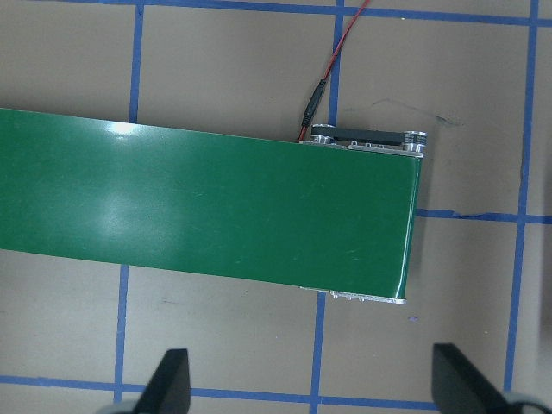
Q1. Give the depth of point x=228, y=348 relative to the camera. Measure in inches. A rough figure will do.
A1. 19 inches

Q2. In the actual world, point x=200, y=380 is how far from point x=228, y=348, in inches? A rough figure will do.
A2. 2 inches

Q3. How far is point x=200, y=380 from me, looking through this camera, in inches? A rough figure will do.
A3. 19 inches

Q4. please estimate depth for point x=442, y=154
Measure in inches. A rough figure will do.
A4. 19 inches

